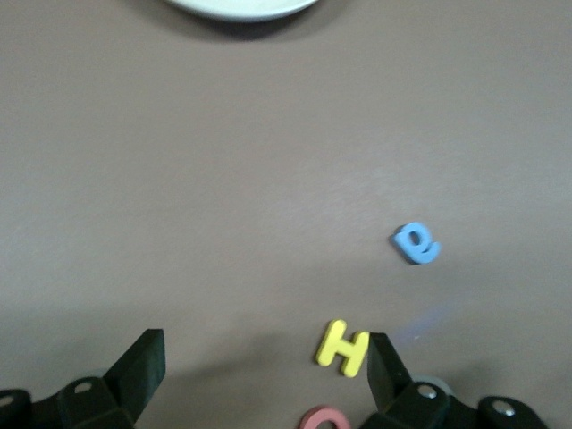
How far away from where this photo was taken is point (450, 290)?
0.873ft

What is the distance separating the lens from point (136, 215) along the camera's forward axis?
0.229 meters

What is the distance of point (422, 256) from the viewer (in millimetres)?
256

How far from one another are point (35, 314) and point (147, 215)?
0.288 feet

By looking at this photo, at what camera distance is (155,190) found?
0.766 feet

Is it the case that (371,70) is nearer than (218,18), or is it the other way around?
(218,18)

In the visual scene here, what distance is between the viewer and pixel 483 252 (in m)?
0.276

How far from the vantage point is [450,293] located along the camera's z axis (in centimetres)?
26.6

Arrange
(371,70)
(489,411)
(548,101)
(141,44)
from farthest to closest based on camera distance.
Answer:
(548,101), (371,70), (141,44), (489,411)

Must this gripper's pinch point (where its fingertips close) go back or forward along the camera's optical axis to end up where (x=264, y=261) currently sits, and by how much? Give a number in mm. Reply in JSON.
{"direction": "forward", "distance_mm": 77}

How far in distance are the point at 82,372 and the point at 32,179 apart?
0.412ft

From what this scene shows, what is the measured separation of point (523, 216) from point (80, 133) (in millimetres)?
344

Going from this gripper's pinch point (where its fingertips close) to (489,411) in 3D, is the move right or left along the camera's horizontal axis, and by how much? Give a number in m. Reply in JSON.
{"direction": "right", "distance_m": 0.066}

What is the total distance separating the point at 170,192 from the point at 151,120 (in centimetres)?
5.3

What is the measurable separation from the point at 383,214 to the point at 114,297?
0.643ft

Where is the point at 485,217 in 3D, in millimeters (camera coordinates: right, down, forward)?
(161, -1, 281)

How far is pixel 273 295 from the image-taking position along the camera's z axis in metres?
0.240

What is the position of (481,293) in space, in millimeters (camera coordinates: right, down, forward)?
(152, 59, 271)

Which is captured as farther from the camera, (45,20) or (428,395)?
(45,20)

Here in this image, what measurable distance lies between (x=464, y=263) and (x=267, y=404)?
0.595 ft

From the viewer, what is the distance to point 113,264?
222 millimetres

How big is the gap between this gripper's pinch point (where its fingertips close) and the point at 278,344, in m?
0.076

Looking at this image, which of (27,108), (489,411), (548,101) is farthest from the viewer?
(548,101)

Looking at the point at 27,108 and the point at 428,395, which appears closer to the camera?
the point at 428,395

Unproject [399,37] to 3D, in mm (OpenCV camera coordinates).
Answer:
(92, -150, 286)

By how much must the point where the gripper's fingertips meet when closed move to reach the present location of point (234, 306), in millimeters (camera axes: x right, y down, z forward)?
(-26, -3, 69)

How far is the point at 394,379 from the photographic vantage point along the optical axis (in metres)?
0.114
